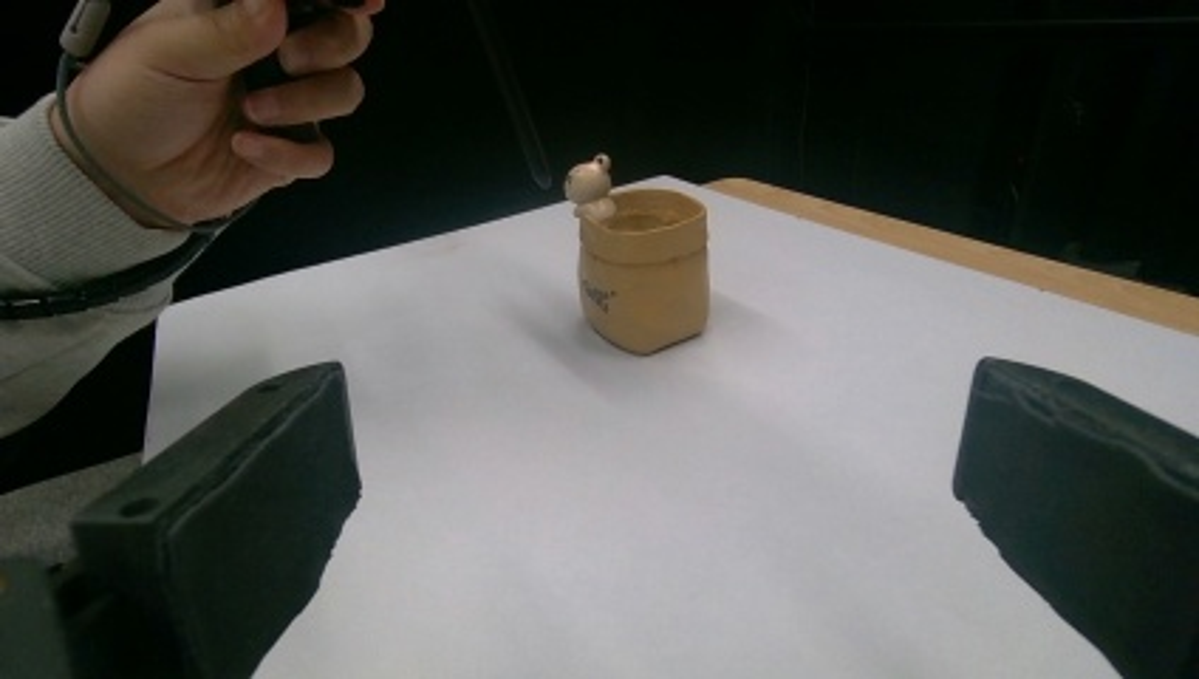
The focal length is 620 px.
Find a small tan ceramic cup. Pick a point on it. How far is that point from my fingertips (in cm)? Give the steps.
Where the fingertips would meet: at (647, 375), depth ≈ 11.2 cm
Small tan ceramic cup: at (646, 267), depth ≈ 33.4 cm
Ahead = object depth - fingertip depth = 33.4 - 11.2 = 22.2 cm
Right of the fingertips ≈ 1.7 cm
Down from the fingertips ≈ -4.6 cm
Straight-line distance = sqrt(ahead^2 + right^2 + down^2) = sqrt(22.2^2 + 1.7^2 + (-4.6)^2) = 22.7 cm
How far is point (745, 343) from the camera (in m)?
0.363
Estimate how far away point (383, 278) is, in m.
0.500
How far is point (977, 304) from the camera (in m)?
0.379
